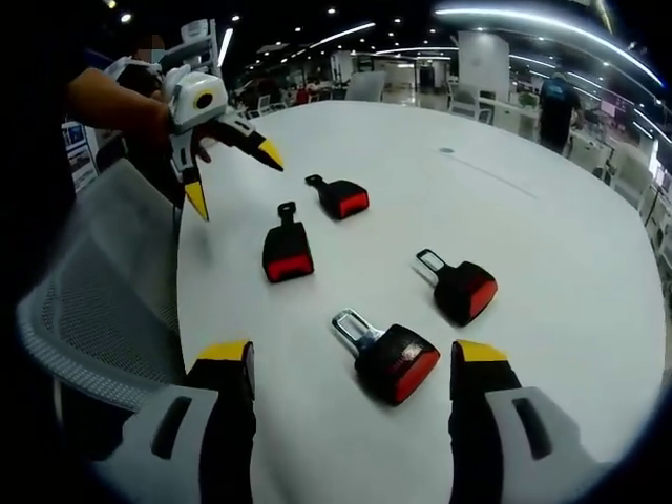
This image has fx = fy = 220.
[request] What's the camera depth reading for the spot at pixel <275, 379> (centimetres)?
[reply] About 14.9 centimetres
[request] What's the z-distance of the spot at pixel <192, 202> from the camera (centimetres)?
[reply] About 21.0 centimetres
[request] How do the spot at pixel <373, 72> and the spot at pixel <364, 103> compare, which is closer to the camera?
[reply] The spot at pixel <364, 103>
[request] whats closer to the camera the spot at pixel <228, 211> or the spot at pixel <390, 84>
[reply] The spot at pixel <228, 211>
